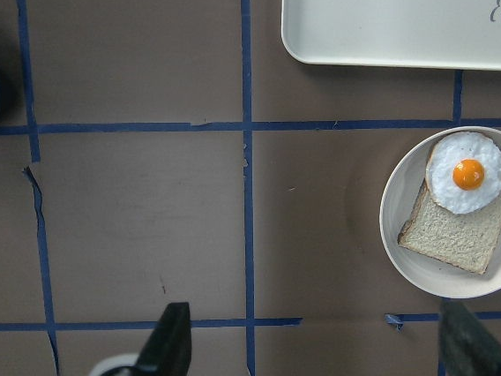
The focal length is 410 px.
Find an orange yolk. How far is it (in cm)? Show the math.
Location: (467, 172)
Endpoints: (452, 174), (483, 174)
Size in pixels = 483 - 452 = 31 px
Actual size ≈ 3.2 cm
Distance = focal length · actual size / size in pixels = 410 · 3.2 / 31 = 42.3 cm
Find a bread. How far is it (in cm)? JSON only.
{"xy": [462, 241], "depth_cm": 47.0}
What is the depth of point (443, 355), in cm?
14.2
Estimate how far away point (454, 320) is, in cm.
13.2
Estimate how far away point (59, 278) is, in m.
0.48
